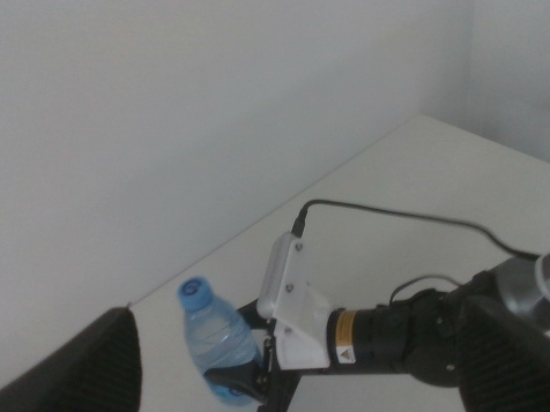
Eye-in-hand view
What's nearer the camera in this picture, point <37, 331> or point <473, 139>? Return JSON.
=> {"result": "point <37, 331>"}
What is the distance between the camera and point <418, 207>? I need it in m. Return JSON.
=> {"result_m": 0.741}
Distance of point <473, 139> relative to point <240, 388>? I need it in m. Return JSON.
=> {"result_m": 0.566}
Depth ordering question: point <240, 388> in front of point <452, 68> relative to the camera? Return JSON.
=> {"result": true}
From point <452, 68>, how far is point <37, 331>? I need it in m. Return JSON.
=> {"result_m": 0.772}
